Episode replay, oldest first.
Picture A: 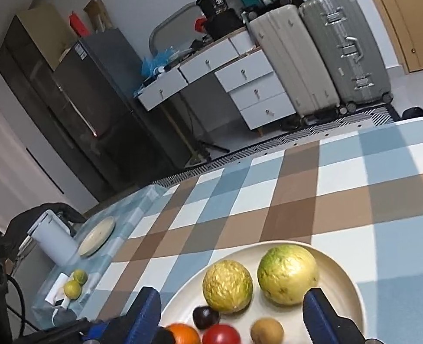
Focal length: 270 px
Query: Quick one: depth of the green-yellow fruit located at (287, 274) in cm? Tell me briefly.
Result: Close to 17.6 cm.
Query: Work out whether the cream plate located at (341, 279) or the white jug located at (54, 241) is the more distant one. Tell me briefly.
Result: The white jug, it's more distant.
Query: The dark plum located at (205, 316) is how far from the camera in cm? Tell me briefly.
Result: Looks like 21.2 cm.
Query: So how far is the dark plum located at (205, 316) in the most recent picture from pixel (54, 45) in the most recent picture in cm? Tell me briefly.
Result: ~280.7 cm
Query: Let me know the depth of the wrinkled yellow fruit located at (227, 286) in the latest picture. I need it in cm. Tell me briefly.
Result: Estimated at 20.5 cm.
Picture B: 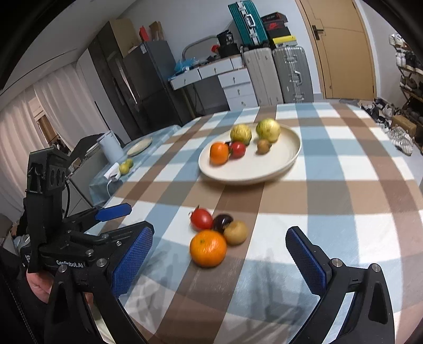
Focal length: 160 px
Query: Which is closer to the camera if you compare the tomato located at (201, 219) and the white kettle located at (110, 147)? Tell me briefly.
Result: That would be the tomato.
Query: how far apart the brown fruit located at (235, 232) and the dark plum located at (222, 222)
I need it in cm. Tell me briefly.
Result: Roughly 2.6 cm.
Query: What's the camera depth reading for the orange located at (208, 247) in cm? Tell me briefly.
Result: That's 15.7 cm.
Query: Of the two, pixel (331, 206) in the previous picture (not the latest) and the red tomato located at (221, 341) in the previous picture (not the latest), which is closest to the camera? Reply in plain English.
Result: The red tomato located at (221, 341) in the previous picture (not the latest), I think.
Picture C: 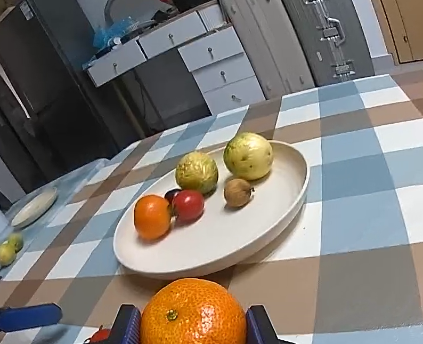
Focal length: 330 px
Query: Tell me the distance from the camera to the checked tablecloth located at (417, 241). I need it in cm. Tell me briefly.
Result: Close to 18.7 cm.
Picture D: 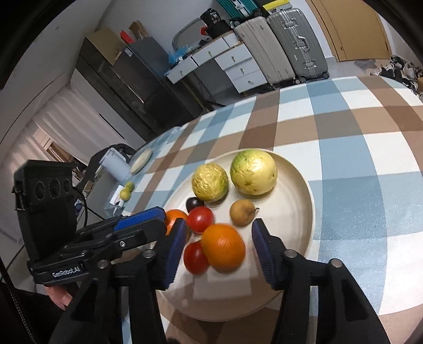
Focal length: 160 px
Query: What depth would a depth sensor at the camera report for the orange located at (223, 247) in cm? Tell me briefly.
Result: About 12.7 cm.
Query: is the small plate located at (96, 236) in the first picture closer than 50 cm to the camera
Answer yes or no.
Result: no
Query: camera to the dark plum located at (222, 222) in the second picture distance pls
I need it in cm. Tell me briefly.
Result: Around 19.2 cm.
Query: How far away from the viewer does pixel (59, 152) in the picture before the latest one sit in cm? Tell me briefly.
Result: I'd say 240.7 cm.
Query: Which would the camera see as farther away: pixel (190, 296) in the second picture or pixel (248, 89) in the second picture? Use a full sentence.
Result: Pixel (248, 89) in the second picture is the more distant one.
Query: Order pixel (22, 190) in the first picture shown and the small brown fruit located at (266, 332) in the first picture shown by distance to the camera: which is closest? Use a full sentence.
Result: It's the small brown fruit located at (266, 332) in the first picture shown.
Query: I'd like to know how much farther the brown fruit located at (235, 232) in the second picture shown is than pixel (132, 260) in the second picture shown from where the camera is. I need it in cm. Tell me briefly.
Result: 9.5 cm more distance.
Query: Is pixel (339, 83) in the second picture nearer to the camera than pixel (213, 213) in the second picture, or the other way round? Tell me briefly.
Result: Pretty sure it's pixel (213, 213) in the second picture.
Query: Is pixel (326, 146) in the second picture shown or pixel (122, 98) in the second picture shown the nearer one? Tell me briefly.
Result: Should be pixel (326, 146) in the second picture shown.
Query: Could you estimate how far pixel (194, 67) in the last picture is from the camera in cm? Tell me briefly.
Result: Roughly 136.3 cm from the viewpoint.
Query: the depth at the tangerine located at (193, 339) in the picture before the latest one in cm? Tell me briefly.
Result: About 9.8 cm from the camera.
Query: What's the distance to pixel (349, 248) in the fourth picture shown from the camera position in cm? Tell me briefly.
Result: Looks like 9.2 cm.
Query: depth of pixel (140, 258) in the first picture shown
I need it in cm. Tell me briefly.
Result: About 43.0 cm from the camera.
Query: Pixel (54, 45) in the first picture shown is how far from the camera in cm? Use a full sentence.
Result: The camera is 207.2 cm from pixel (54, 45) in the first picture shown.
